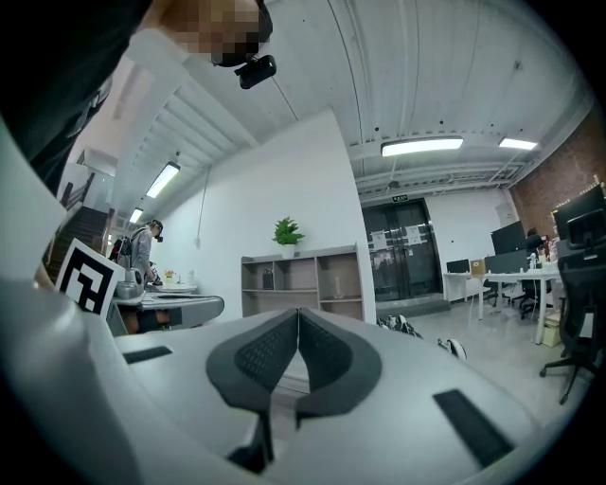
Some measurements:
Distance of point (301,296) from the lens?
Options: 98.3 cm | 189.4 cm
98.3 cm

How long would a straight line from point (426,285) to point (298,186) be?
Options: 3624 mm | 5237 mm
3624 mm

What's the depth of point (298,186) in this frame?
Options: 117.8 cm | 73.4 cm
117.8 cm

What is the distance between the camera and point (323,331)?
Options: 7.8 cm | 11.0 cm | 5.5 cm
7.8 cm

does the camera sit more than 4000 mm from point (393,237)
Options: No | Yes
No

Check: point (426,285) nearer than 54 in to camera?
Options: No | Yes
No

